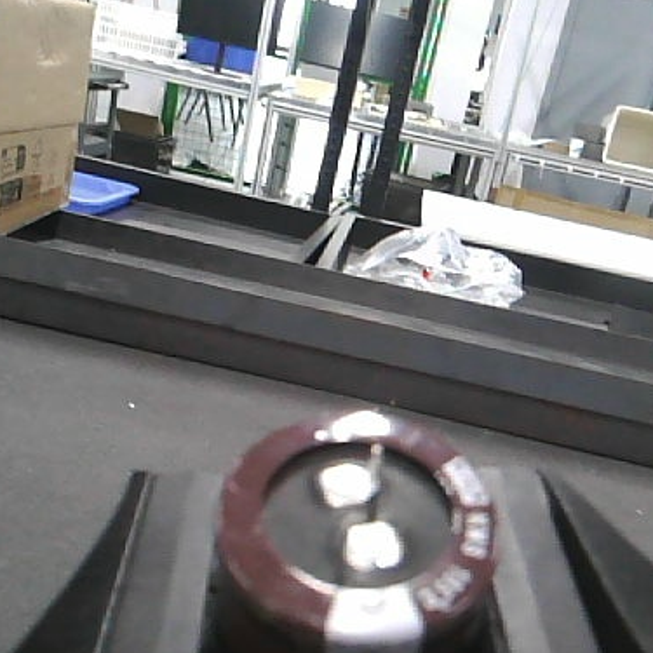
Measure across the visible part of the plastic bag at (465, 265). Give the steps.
True span ≈ 26.6 cm
Edges: (375, 246), (522, 278)
Span in the image = √((522 − 375)² + (278 − 246)²) = 150 px
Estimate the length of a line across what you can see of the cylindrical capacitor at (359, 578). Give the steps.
True span ≈ 2.7 cm
Edges: (222, 578), (490, 578)
Span in the image = 490 − 222 = 268 px
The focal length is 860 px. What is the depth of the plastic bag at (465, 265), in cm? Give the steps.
Distance = focal length × true span ÷ span in the image = 860 × 26.6 ÷ 150 = 152.5 cm
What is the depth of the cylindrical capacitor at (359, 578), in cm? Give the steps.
Distance = focal length × true span ÷ span in the image = 860 × 2.7 ÷ 268 = 8.7 cm
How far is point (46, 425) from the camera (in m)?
0.62
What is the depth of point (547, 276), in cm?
174.0
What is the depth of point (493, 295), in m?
1.45
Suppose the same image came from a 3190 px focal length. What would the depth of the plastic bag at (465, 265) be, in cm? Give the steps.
Distance = focal length × true span ÷ span in the image = 3190 × 26.6 ÷ 150 = 565.7 cm
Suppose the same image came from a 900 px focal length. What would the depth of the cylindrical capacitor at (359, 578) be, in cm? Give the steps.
Distance = focal length × true span ÷ span in the image = 900 × 2.7 ÷ 268 = 9.1 cm
